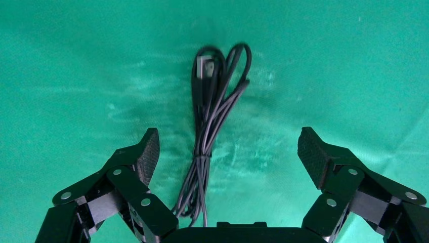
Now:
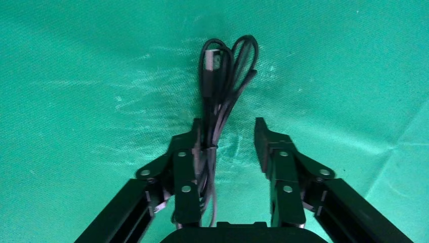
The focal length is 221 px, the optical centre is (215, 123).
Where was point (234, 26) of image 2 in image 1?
[232, 33]
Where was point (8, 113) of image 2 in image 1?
out of view
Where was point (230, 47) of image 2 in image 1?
[225, 55]
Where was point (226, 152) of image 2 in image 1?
[222, 160]
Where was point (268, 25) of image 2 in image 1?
[267, 32]
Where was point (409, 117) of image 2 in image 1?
[408, 126]
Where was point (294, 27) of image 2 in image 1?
[294, 34]
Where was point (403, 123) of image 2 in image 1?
[403, 132]
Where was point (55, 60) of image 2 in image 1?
[45, 67]
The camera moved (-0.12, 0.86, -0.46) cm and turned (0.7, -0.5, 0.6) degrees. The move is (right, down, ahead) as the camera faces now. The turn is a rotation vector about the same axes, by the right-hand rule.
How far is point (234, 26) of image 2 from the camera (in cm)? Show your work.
Same point in image 1: (232, 33)
Lens distortion: small
Corrected for the turn = (232, 33) rotated by (-0.7, 0.5, -0.6) degrees = (233, 36)
Disparity in y = 36 - 26 = 10 px
Pixels from centre = 36 - 123 = -87 px
Depth = (focal length · move down - pixels from centre · move ahead) / disparity = (221 · 0.86 - (-87) · (-0.46)) / 10 = (190.06 - 40.02) / 10 = 150.04 / 10 = 15.0 cm
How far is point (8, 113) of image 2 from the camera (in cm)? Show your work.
Same point in image 1: out of view, so can't triangulate
Depth by eye ≈ 15.0 cm
